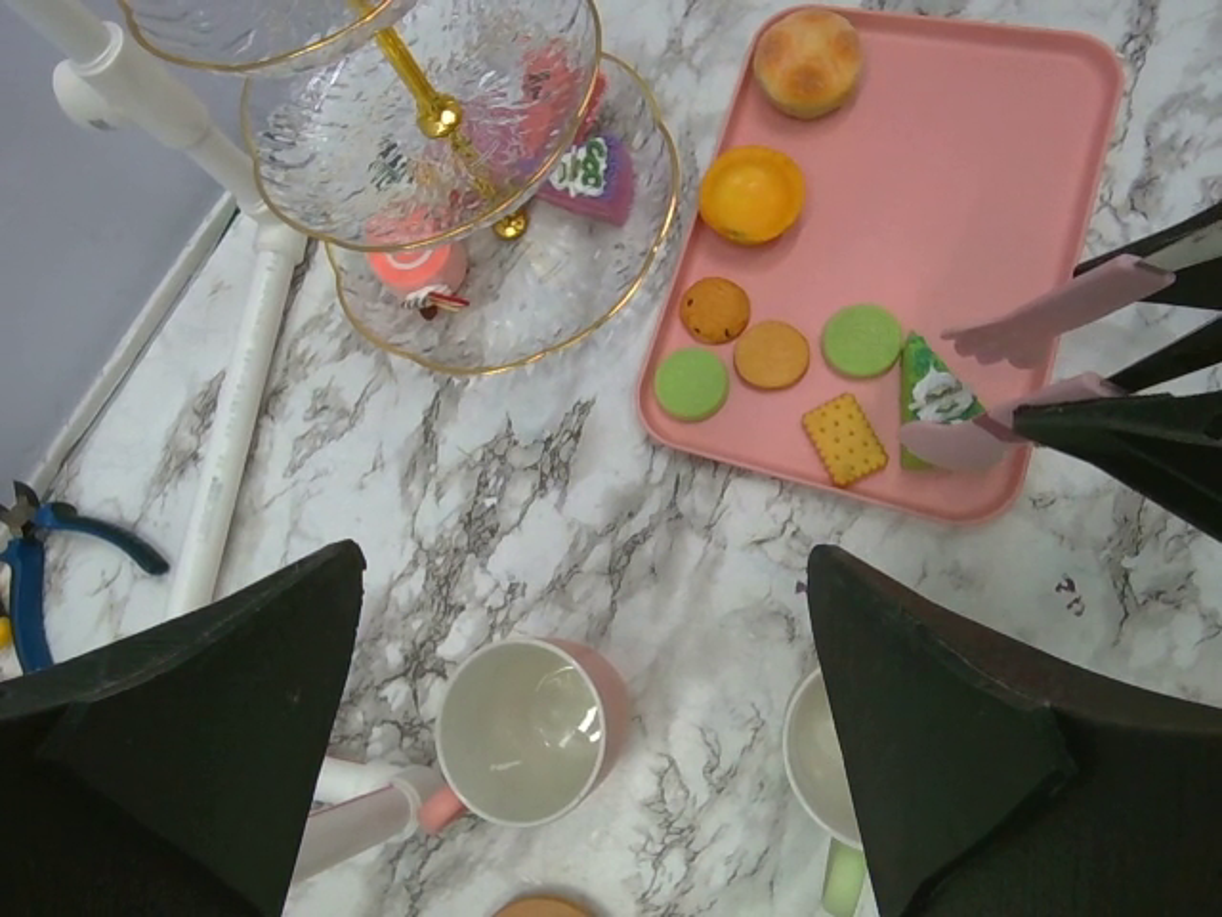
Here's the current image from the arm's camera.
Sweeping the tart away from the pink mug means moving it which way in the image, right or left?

right

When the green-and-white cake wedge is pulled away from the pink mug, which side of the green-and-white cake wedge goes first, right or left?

right

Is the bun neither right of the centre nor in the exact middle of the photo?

no

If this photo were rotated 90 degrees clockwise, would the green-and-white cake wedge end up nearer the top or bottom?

bottom

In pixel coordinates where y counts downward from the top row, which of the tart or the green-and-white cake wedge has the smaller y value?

the tart

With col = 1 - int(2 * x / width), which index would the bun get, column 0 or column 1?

column 0

